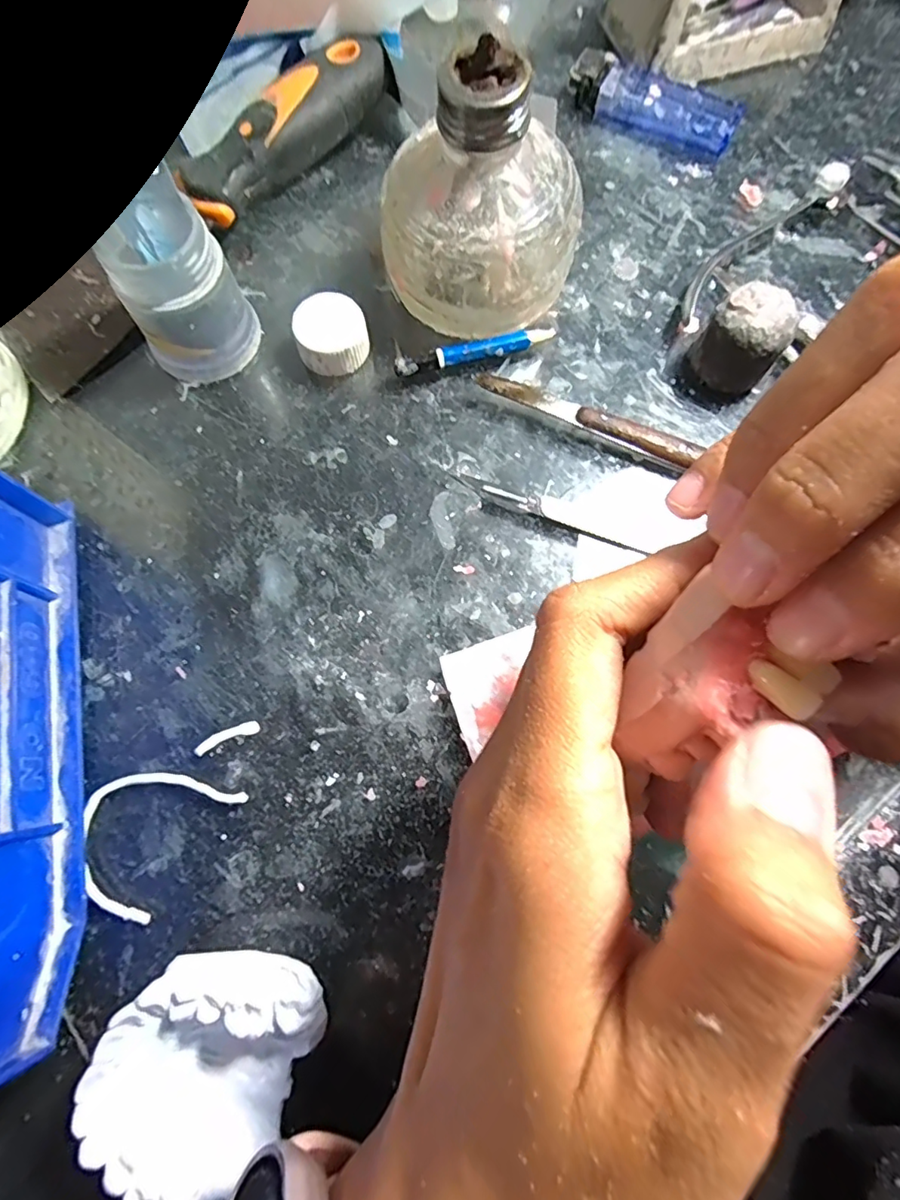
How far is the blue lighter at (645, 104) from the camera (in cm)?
25.5
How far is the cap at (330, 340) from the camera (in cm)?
22.0
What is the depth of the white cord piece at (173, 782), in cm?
17.6
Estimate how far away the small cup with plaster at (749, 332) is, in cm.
20.9
